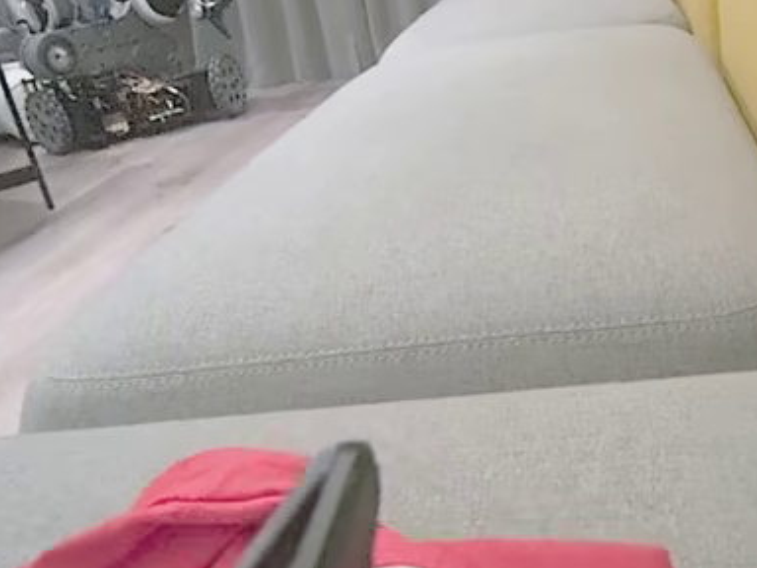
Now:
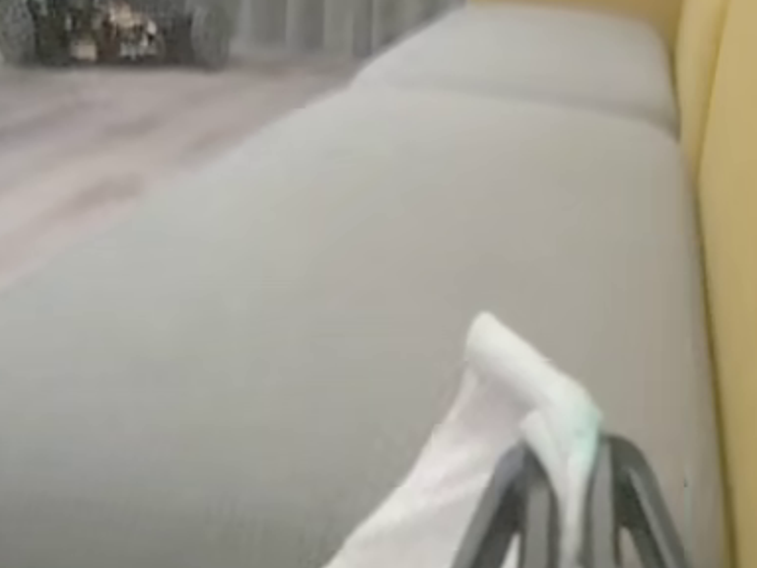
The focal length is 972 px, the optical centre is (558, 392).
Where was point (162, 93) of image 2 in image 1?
[198, 145]
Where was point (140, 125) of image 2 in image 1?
[188, 174]
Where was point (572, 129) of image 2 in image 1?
[595, 40]
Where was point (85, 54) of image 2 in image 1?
[119, 128]
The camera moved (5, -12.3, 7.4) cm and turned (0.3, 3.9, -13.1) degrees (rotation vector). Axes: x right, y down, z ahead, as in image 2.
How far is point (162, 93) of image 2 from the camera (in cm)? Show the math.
Match in image 1: (198, 145)
Lens distortion: small
Corrected for the turn = (198, 145) rotated by (-0.3, -3.9, 13.1) degrees = (189, 59)
Shift in y = 59 − 93 = -34 px
Pixels from centre = 59 − 392 = -333 px
Depth = (focal length × move down − pixels from centre × move ahead) / shift = (972 × (-12.3) − (-333) × 7.4) / (-34) = (-11955.6 − (-2464.2)) / (-34) = -9491.4 / (-34) = 279.2 cm
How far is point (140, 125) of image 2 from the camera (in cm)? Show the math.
Match in image 1: (188, 174)
Lens distortion: small
Corrected for the turn = (188, 174) rotated by (-0.3, -3.9, 13.1) degrees = (172, 86)
Shift in y = 86 − 125 = -39 px
Pixels from centre = 86 − 392 = -306 px
Depth = (focal length × move down − pixels from centre × move ahead) / shift = (972 × (-12.3) − (-306) × 7.4) / (-39) = (-11955.6 − (-2264.4)) / (-39) = -9691.2 / (-39) = 248.5 cm
